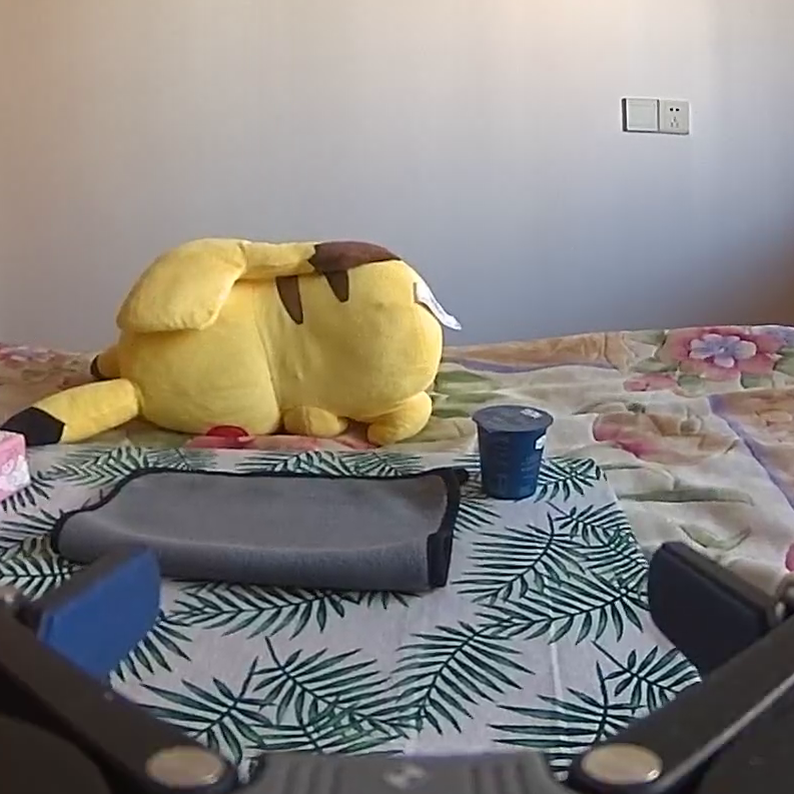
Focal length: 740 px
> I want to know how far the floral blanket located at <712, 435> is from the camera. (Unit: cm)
approximately 80.2 centimeters
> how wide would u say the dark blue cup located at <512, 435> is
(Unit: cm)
approximately 5.5 centimeters
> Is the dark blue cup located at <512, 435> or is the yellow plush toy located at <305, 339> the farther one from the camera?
the yellow plush toy
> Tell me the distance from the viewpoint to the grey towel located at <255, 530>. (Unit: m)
approximately 0.553 meters
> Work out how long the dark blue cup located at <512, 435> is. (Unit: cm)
approximately 8.1 centimeters
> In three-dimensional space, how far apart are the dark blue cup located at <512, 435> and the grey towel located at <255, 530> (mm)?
approximately 223 millimeters
